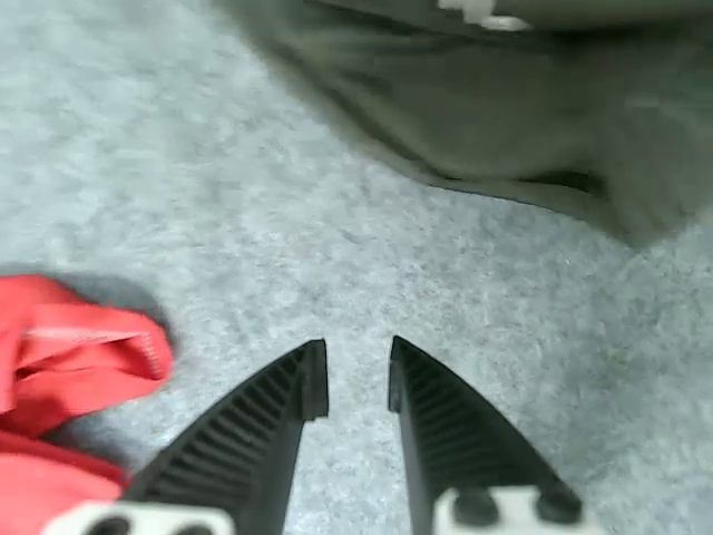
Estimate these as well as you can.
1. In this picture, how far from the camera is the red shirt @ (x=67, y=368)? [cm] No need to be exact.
The red shirt @ (x=67, y=368) sits about 23 cm away.
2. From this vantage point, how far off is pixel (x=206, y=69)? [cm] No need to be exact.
Close to 20 cm.
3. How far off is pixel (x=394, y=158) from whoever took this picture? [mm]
It's about 210 mm away.
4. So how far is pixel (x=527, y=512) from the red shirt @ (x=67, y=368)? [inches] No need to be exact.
9 in
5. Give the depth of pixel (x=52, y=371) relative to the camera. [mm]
Its depth is about 227 mm.
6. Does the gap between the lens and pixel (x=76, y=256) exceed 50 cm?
no
